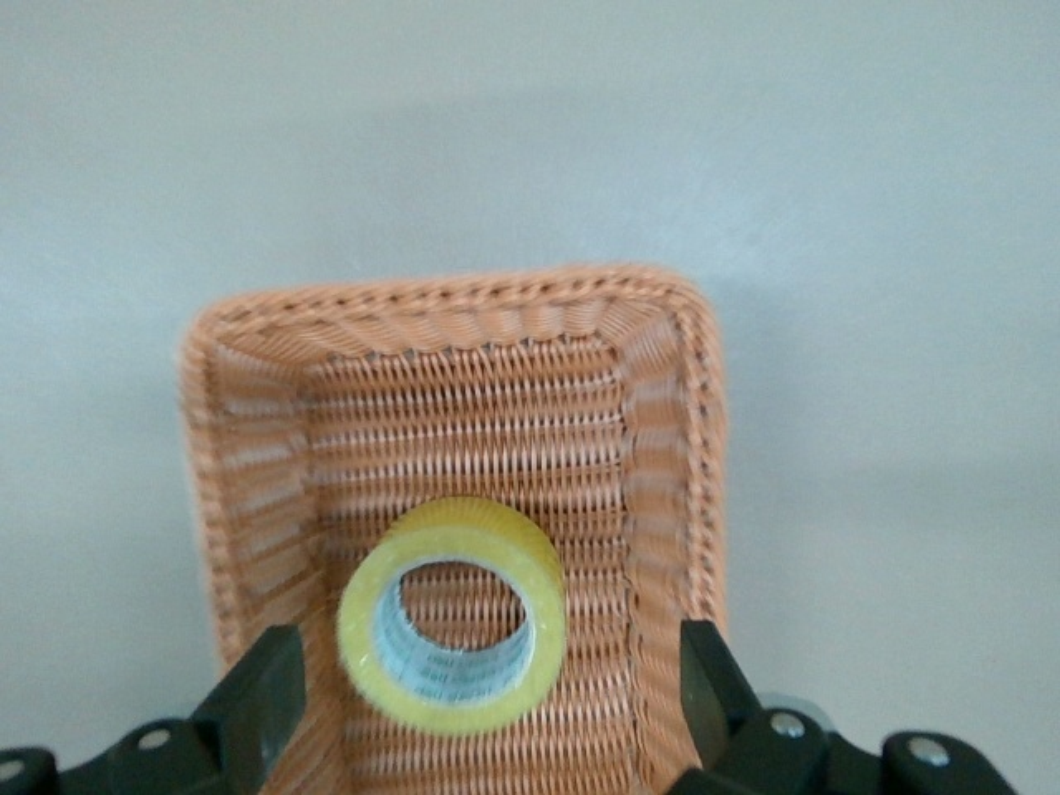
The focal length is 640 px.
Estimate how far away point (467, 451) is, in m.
0.35
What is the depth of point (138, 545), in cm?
36.7
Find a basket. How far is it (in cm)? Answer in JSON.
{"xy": [448, 300], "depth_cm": 28.2}
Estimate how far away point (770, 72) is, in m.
0.32
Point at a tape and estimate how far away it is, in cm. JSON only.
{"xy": [448, 709], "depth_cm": 32.1}
